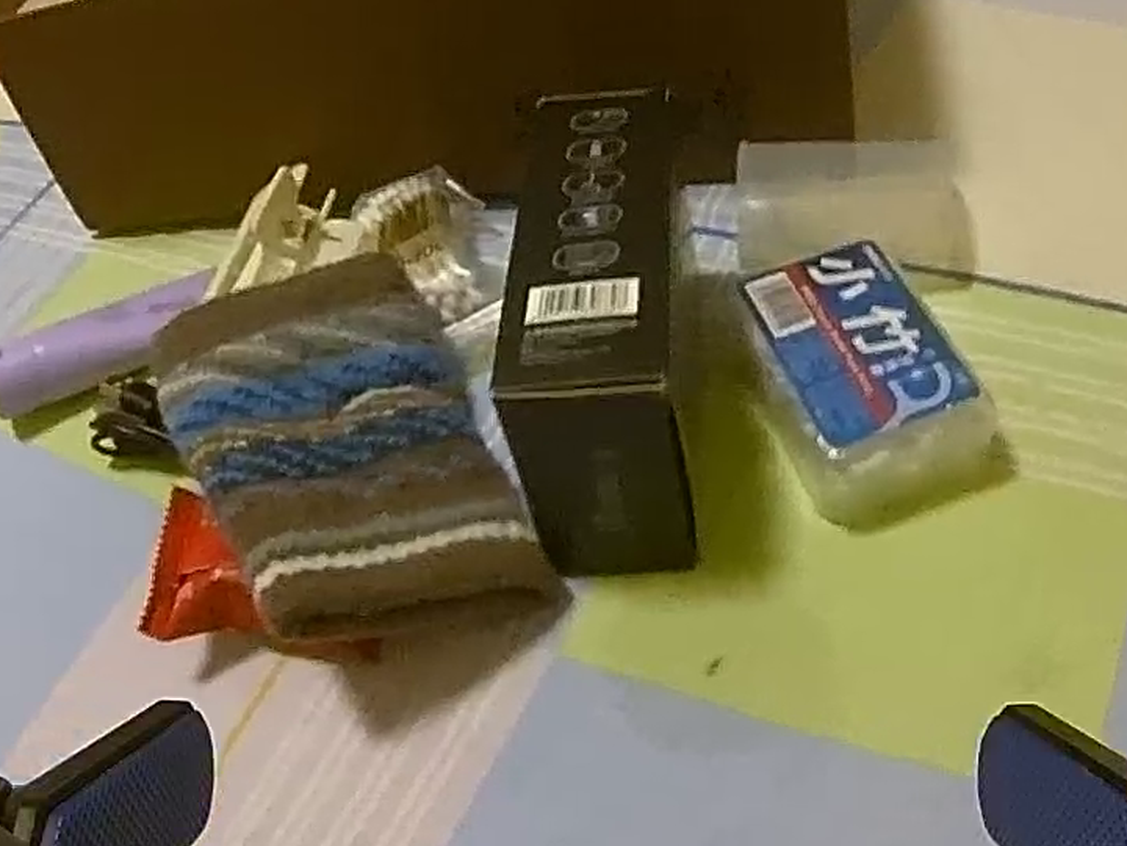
To grasp the black carton, the gripper must open about 1.8 inches.
In the real world, the longest dimension of the black carton is about 5.8 inches.
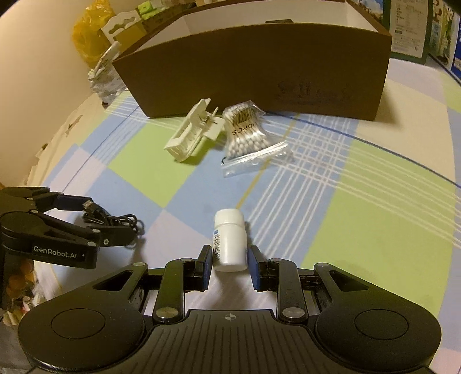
To grasp the small white bottle, the gripper must open about 0.9 inches.
In the real world, the longest dimension of the small white bottle is about 1.8 inches.
